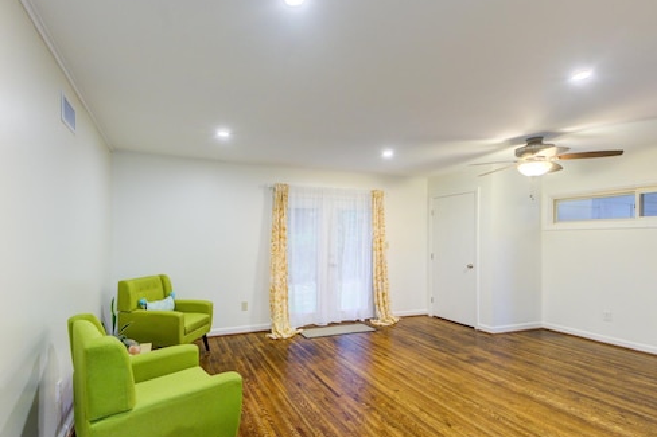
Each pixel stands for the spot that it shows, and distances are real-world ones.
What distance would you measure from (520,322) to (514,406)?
8.91 ft

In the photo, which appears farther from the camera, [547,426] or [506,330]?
[506,330]

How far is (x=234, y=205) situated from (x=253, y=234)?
495 mm

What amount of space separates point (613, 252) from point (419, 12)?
4.55 metres

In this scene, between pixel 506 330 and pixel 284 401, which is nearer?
pixel 284 401

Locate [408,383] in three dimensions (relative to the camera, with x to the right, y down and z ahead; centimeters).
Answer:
(74, 156, 325)

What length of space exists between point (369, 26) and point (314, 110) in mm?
1206

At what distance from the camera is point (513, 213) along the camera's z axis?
522 cm

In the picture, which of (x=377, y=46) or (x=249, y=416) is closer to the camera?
(x=377, y=46)

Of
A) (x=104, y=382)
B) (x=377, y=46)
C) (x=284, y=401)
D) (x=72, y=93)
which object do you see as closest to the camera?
(x=104, y=382)

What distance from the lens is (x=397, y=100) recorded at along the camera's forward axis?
269 cm

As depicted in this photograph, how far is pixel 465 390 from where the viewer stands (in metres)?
3.13

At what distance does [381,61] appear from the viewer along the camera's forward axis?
210 cm

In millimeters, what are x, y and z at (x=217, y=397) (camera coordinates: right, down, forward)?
(-602, 966, 1810)

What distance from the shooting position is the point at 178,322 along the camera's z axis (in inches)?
133

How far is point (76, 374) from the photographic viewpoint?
1755 millimetres

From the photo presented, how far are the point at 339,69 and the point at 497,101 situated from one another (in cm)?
132

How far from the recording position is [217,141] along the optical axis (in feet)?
12.4

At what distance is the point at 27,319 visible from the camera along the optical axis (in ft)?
5.25

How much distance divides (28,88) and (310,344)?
375 cm

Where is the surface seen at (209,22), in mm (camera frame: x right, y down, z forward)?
(-593, -970, 1701)

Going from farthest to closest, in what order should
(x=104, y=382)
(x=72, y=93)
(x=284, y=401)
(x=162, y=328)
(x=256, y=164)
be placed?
(x=256, y=164)
(x=162, y=328)
(x=284, y=401)
(x=72, y=93)
(x=104, y=382)

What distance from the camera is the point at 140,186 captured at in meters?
4.28
